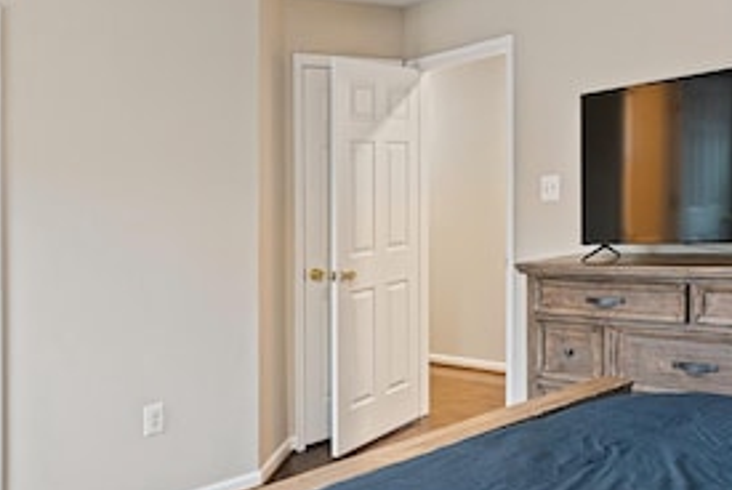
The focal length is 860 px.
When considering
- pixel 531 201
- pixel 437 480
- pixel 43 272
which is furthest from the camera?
pixel 531 201

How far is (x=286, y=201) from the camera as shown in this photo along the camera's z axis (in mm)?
4532

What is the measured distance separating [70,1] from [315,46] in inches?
55.7

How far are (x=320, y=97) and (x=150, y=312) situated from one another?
1525 mm

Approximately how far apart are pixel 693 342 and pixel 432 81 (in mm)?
4216

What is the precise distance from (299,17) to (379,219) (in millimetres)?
1154

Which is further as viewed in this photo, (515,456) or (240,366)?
(240,366)

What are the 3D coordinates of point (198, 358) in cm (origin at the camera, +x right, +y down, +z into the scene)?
(-71, 48, 390)

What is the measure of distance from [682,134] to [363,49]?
2.10 metres

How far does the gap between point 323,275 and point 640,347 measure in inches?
80.1

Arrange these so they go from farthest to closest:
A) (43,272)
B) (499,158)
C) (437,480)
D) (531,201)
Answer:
(499,158)
(531,201)
(43,272)
(437,480)

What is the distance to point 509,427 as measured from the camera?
1.84 meters

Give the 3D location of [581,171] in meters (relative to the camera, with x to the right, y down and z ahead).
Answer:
(0.97, -0.33, 3.76)

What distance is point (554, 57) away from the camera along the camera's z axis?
3.99 meters

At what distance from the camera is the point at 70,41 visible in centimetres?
350

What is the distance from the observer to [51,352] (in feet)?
11.6

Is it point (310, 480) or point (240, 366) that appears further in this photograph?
point (240, 366)

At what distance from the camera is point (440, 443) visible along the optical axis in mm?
1842

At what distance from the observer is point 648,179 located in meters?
3.35

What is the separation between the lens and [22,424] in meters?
3.48

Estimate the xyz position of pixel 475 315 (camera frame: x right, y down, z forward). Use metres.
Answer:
(0.84, 0.52, 6.53)

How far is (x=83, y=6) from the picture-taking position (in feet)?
11.6

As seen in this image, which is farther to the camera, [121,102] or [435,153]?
[435,153]
